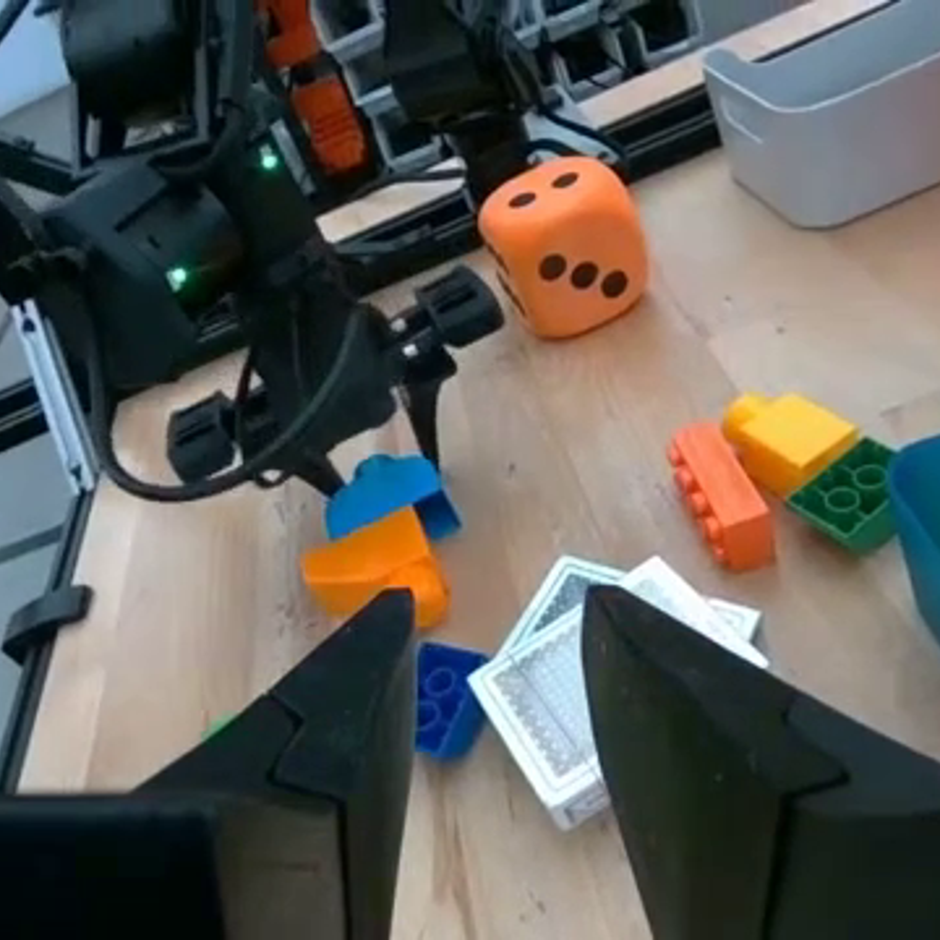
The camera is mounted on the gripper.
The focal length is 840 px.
Operator: For someone standing behind the camera and looking the same way, is the yellow brick at (789,434) to their left or right?
Robot: right
Operator: If a pointer landed on the yellow brick at (789,434) when it was meant for the blue brick at (447,706), which direction would correct it, right or left?
Robot: left
Operator: Viewing this photo on a small screen that starts at the top and scrolls down, which of the blue brick at (447,706) or the yellow brick at (789,434) comes into view first?
Robot: the yellow brick
